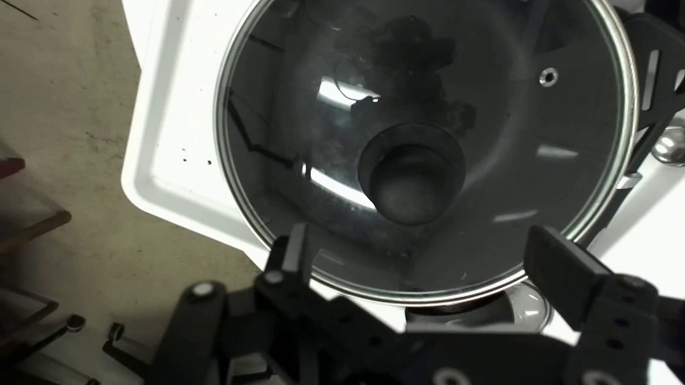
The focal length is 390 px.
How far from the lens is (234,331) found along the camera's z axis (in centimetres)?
11.0

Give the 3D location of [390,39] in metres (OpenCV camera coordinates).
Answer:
(0.036, -0.121, 0.307)

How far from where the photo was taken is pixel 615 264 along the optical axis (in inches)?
14.57

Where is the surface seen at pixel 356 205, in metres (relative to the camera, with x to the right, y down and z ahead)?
(0.011, 0.011, 0.356)

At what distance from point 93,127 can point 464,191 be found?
118.3 centimetres

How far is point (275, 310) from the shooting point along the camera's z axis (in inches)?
4.21

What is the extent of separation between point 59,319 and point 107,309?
0.768 feet

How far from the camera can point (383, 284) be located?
1.065 ft

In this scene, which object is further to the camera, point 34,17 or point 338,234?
point 34,17

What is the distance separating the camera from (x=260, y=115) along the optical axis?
0.963 feet

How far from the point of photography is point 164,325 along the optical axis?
1508mm

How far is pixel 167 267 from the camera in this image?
4.510 ft

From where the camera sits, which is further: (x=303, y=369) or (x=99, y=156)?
(x=99, y=156)

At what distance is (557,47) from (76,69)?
122.8cm

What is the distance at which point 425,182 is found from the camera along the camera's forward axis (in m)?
0.195

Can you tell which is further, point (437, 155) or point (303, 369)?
point (437, 155)

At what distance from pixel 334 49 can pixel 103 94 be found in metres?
1.054

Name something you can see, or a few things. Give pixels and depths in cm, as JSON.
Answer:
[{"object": "knob", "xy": [410, 184], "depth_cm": 19.7}]
